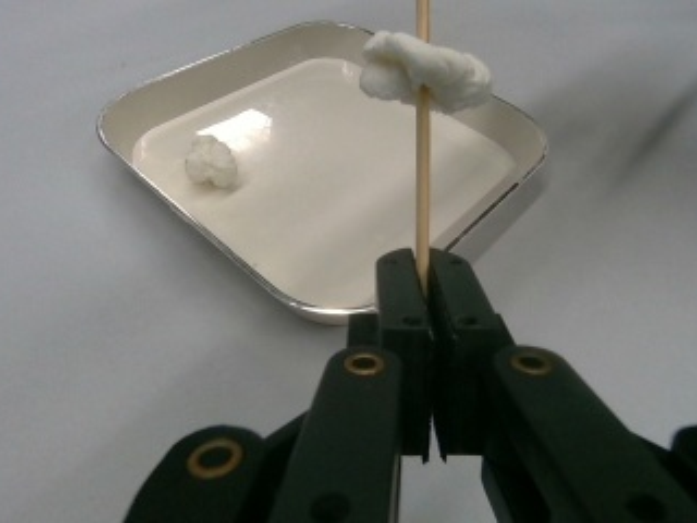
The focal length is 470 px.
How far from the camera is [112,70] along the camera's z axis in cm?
24.5

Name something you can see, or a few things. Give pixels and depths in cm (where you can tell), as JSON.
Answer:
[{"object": "shallow white tray", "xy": [168, 92], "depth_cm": 21.2}, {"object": "thin wooden skewer", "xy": [423, 177]}]

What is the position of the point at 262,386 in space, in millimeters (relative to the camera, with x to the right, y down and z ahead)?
(-26, 38, 143)

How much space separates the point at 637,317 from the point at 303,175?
142 millimetres

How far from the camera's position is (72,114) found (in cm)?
21.9

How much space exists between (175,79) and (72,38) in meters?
0.10

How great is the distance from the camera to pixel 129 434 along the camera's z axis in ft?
0.43

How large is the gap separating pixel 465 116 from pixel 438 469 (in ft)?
0.55

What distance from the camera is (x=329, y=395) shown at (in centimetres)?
6.4

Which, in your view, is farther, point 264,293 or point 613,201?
point 613,201

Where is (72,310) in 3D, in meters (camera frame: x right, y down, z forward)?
(-0.089, 0.016, 0.155)

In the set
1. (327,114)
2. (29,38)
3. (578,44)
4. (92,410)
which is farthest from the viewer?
(578,44)

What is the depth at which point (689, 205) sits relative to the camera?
0.698 ft

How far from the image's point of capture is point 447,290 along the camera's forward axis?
0.09 metres

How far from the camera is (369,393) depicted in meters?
0.07

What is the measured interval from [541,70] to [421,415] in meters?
0.27

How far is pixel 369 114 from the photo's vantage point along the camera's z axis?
23.4 centimetres

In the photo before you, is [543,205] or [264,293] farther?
[543,205]
